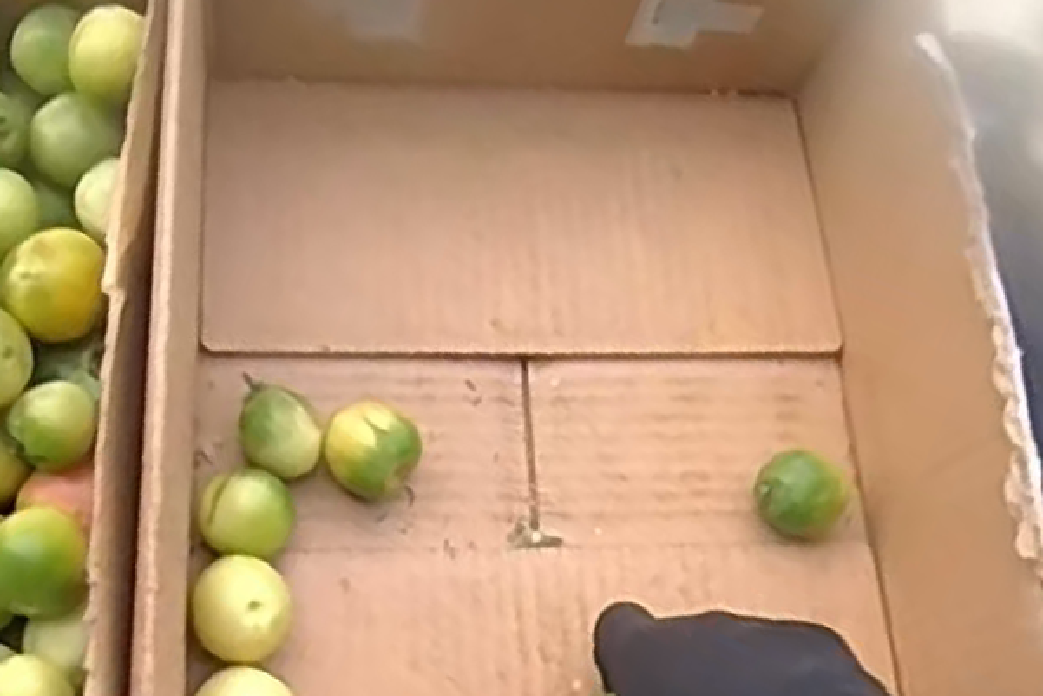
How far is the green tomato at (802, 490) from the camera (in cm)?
47.5
